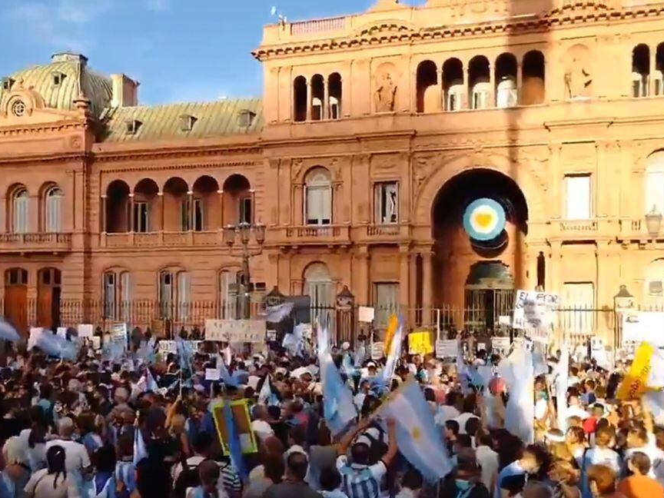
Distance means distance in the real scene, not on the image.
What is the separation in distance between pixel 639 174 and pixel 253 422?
27.5 meters

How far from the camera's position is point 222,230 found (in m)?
41.7

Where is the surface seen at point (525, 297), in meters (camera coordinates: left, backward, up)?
(-4.45, -18.71, -1.11)

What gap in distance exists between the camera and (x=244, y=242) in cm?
2827

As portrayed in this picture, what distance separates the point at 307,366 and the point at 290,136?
21923 mm

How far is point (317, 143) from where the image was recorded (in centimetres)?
3837

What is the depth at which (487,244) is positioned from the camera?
37.8m

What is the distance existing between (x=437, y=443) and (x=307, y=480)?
170cm

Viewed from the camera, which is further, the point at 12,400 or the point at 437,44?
the point at 437,44

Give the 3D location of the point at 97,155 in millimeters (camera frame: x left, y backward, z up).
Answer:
(12566, -44406, 5004)

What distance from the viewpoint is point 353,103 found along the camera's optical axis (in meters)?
38.1

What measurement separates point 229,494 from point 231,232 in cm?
2712

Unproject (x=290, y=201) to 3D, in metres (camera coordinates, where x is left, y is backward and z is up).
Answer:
(1.94, -38.79, 2.23)

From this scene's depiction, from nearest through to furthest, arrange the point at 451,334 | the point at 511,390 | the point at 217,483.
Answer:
the point at 217,483 < the point at 511,390 < the point at 451,334

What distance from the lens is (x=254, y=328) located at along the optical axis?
765 inches

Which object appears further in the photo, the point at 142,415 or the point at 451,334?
the point at 451,334

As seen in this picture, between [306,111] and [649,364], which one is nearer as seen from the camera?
[649,364]

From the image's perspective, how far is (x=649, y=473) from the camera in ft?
28.0

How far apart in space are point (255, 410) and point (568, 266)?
25579 mm

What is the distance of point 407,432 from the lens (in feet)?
26.8

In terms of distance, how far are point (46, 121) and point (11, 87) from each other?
3.49m

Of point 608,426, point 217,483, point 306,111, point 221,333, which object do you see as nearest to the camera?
point 217,483

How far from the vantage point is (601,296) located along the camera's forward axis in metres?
33.5
